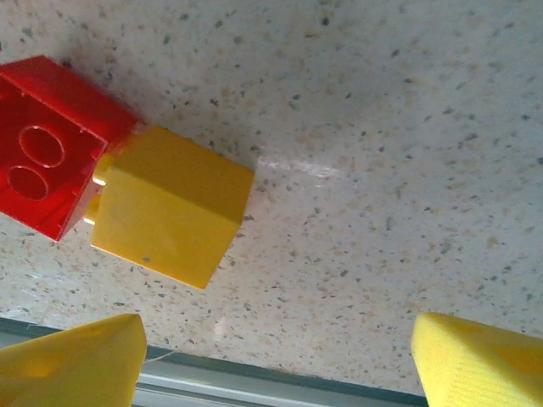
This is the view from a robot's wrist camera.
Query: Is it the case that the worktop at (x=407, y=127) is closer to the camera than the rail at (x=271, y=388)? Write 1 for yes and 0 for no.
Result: 1
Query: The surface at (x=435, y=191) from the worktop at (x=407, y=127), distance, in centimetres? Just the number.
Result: 3
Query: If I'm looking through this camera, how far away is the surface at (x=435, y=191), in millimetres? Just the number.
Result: 118
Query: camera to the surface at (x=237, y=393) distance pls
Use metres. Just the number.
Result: 0.20
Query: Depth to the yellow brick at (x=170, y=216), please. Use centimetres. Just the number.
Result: 9
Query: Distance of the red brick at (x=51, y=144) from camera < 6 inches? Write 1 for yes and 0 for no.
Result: 1
